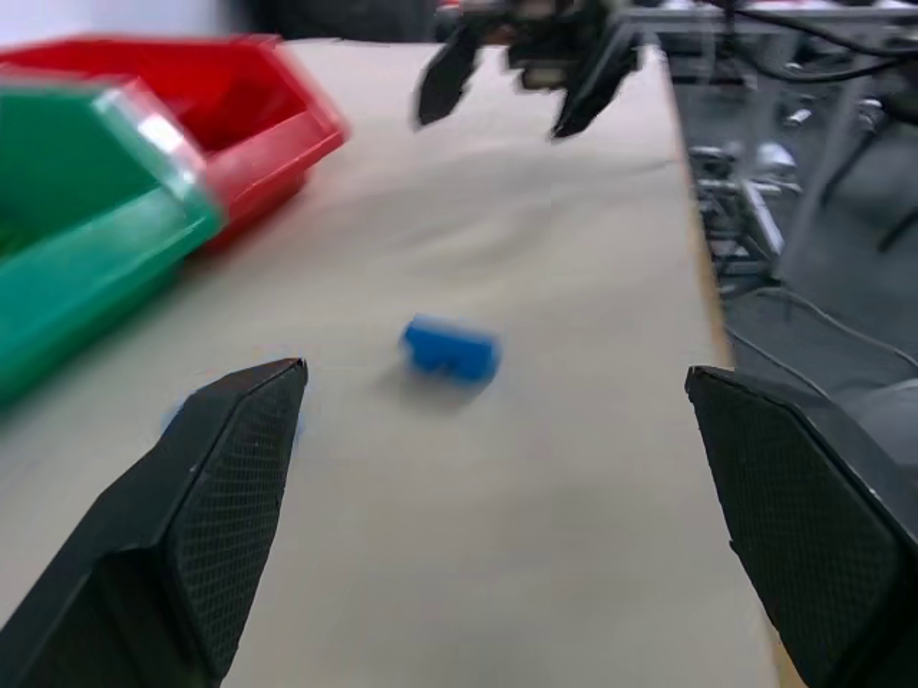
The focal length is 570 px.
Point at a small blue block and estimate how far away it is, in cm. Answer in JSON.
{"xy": [464, 354], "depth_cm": 19.7}
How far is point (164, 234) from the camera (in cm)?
22.5
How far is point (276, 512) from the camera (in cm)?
8.4
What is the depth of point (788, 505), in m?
0.071
